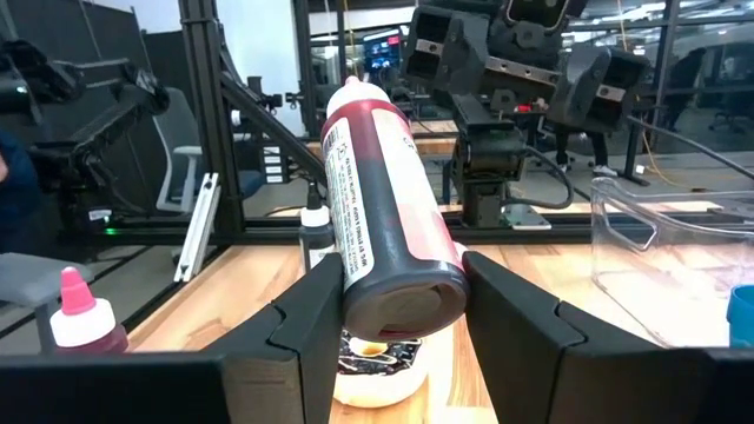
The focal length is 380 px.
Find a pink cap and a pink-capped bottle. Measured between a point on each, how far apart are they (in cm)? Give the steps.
Pink cap: at (79, 302), depth ≈ 20.4 cm
Pink-capped bottle: at (87, 330), depth ≈ 20.3 cm
Gap across the image ≈ 1.6 cm
Depth gap = 20.4 - 20.3 = 0.1 cm
Distance = √(gap across the image² + depth gap²) = √(1.6² + 0.1²) = 1.6 cm
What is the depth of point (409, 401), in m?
0.261
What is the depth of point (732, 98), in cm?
394.5
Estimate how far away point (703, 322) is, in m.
0.326
